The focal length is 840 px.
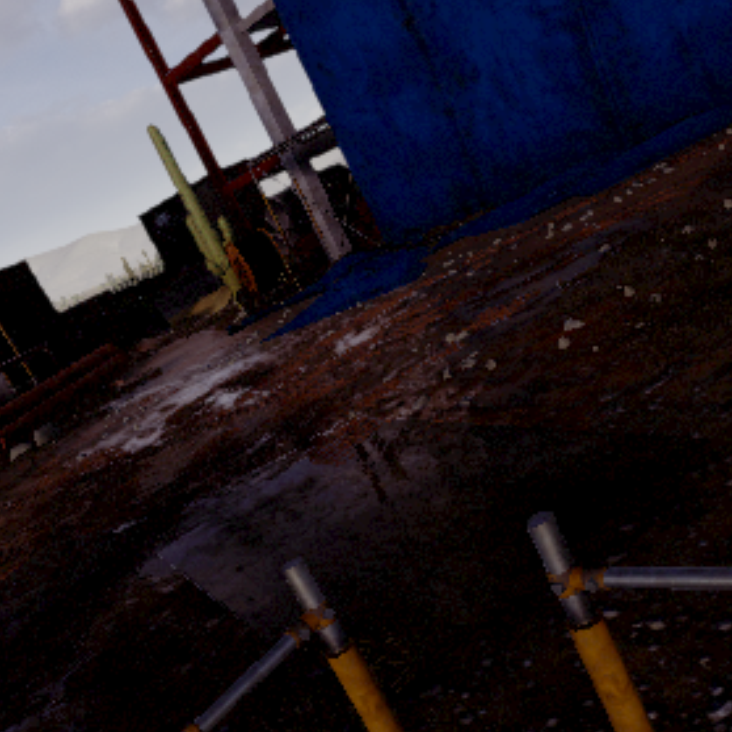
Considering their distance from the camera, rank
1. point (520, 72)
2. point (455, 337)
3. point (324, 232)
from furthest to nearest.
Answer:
1. point (324, 232)
2. point (520, 72)
3. point (455, 337)

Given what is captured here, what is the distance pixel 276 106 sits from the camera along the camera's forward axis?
28010 millimetres

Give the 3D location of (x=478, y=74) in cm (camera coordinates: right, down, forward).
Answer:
(276, -677, 2062)

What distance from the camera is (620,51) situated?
18256mm

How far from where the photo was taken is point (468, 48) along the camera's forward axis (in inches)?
807

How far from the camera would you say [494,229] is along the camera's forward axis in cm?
1737

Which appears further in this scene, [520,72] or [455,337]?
[520,72]

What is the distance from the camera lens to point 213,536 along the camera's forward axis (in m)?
7.07

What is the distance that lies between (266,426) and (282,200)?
29301 millimetres

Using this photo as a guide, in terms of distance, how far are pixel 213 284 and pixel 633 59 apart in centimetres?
2650

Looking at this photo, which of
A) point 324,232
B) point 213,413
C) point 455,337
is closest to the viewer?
point 455,337

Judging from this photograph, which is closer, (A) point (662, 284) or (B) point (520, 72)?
(A) point (662, 284)

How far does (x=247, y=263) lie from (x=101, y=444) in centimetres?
1033

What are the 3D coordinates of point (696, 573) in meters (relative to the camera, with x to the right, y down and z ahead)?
(0.52, 0.33, 1.26)

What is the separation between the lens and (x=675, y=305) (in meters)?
7.19

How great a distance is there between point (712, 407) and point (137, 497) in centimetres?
759

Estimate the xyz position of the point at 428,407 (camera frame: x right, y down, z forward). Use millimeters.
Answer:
(606, 426, 7753)

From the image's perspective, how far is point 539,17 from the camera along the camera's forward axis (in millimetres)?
19080

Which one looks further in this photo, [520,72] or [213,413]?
[520,72]

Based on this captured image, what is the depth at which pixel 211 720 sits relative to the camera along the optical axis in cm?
151

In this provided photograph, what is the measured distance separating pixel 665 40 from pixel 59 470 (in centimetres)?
1452

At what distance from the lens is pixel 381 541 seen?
5257 mm

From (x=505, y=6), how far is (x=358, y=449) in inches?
597
